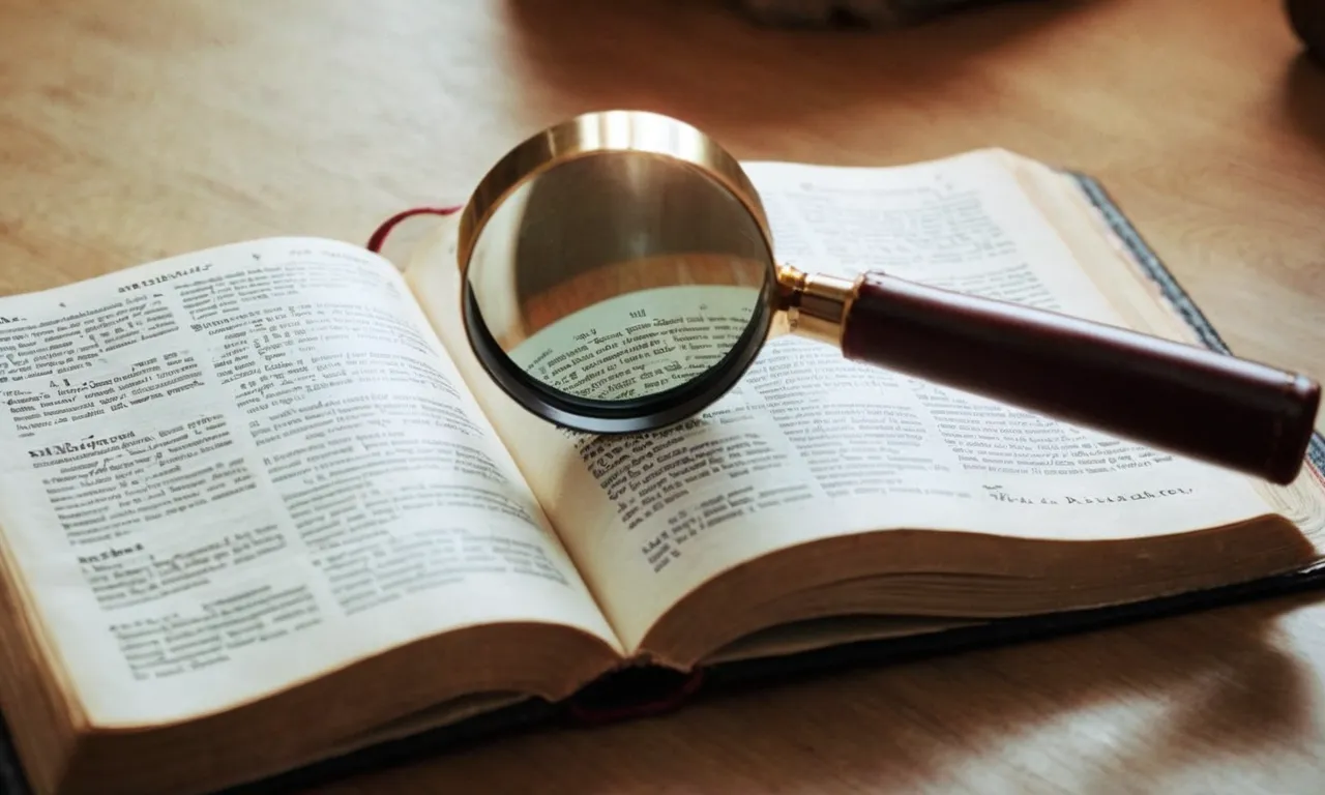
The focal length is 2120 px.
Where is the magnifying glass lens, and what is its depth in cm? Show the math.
Position in the image: (620, 287)
Opposite edges: (467, 292), (769, 282)
Size in the image = sqrt((769 - 467)**2 + (292 - 282)**2) = 302 px
Physical size ~ 6.7 cm
Distance from the camera = focal length * physical size / size in the image = 2120 * 6.7 / 302 = 47.0 cm
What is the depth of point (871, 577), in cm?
44.6
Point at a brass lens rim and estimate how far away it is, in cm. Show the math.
Position in the image: (588, 145)
Opposite edges: (605, 113), (620, 431)
Size in the image = sqrt((620 - 605)**2 + (431 - 113)**2) = 318 px
Physical size ~ 6.8 cm
Distance from the camera = focal length * physical size / size in the image = 2120 * 6.8 / 318 = 45.3 cm
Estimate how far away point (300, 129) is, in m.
0.610
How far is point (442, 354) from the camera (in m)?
0.494
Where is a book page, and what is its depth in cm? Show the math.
Position in the image: (847, 411)
Opposite edges: (522, 464), (1238, 477)
Size in the image = sqrt((1238 - 522)**2 + (477 - 464)**2) = 716 px
Physical size ~ 15.8 cm
Distance from the camera = focal length * physical size / size in the image = 2120 * 15.8 / 716 = 46.8 cm
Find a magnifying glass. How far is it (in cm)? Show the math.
Position in the image: (709, 289)
Opposite edges: (464, 236), (1312, 421)
Size in the image = sqrt((1312 - 464)**2 + (421 - 236)**2) = 868 px
Physical size ~ 18.6 cm
Distance from the camera = focal length * physical size / size in the image = 2120 * 18.6 / 868 = 45.4 cm
